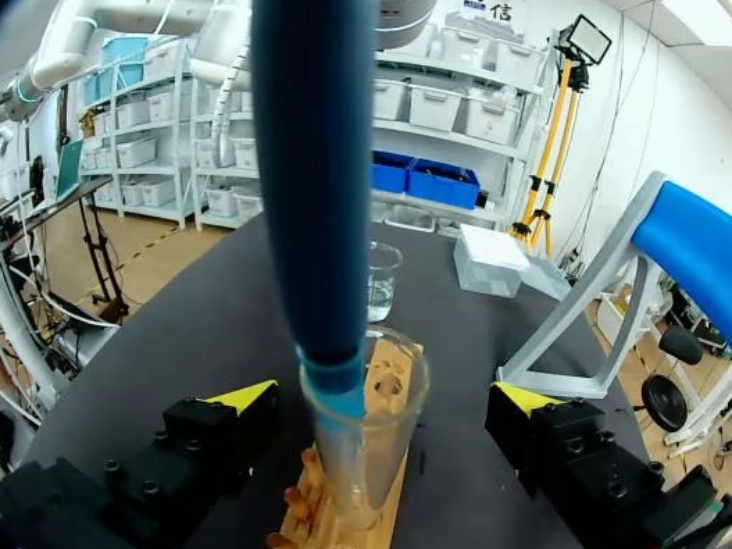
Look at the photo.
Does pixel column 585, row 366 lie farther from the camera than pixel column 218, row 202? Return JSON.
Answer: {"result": false}
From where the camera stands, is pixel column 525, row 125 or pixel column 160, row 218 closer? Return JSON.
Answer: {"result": "pixel column 525, row 125"}
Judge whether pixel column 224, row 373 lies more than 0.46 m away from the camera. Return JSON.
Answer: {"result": false}
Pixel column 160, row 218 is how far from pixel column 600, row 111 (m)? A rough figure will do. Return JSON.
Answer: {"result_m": 4.0}
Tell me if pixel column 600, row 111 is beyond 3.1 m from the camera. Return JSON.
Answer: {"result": false}
